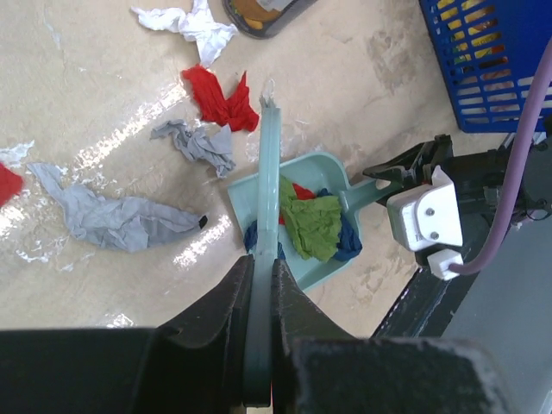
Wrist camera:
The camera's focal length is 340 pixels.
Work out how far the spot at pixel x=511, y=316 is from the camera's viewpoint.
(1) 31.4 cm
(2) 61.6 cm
2

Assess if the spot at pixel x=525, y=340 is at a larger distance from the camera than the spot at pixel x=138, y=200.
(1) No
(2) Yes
2

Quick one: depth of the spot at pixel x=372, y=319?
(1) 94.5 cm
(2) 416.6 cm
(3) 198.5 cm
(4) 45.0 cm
4

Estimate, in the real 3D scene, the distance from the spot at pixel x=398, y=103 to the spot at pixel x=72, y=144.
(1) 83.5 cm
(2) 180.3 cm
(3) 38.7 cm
3

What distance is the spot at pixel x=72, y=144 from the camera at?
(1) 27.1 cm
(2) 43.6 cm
1

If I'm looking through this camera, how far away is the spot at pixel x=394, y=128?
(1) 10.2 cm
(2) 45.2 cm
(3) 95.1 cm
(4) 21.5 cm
2

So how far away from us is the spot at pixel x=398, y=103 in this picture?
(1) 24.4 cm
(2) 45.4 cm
2

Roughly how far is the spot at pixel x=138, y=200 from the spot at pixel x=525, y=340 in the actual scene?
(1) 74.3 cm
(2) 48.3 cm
1

